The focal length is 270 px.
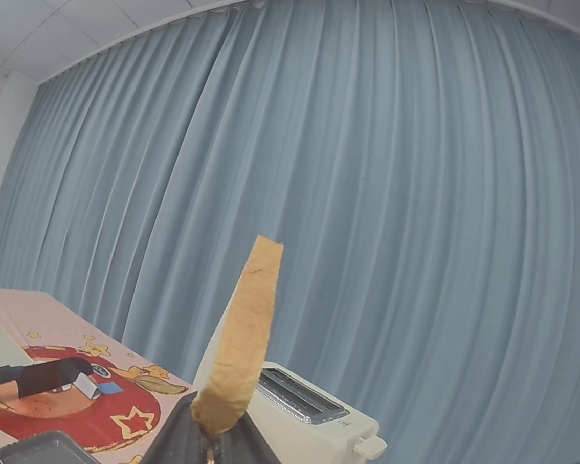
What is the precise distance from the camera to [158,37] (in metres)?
1.714

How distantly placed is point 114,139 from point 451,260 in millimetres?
1930

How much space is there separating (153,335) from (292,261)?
746 millimetres

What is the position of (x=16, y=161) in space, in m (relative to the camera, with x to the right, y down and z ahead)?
(-3.065, -0.956, 2.000)

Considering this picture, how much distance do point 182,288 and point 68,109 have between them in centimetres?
229.6

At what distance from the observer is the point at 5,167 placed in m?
2.056

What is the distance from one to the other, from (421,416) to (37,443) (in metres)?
1.069

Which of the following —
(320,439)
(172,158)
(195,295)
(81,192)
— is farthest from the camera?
(81,192)

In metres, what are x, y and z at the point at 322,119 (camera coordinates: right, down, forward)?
(0.158, -0.489, 1.157)

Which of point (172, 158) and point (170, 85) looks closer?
point (172, 158)

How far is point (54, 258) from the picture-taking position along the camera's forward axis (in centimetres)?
139.0

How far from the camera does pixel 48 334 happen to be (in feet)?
1.453

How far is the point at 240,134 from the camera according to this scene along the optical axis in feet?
4.107

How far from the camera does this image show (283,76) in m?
1.256

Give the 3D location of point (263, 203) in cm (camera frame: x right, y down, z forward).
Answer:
(-10.9, -12.0, 111.6)

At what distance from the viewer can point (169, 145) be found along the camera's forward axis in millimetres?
1309

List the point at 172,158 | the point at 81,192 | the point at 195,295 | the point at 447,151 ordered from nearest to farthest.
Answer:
the point at 447,151, the point at 195,295, the point at 172,158, the point at 81,192

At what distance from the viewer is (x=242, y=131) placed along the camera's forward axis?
125.6cm

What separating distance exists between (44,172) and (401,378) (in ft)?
9.563

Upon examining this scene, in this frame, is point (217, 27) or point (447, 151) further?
point (217, 27)

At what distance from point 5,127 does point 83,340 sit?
3695 mm

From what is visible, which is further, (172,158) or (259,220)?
(172,158)

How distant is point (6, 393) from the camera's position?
0.203 metres
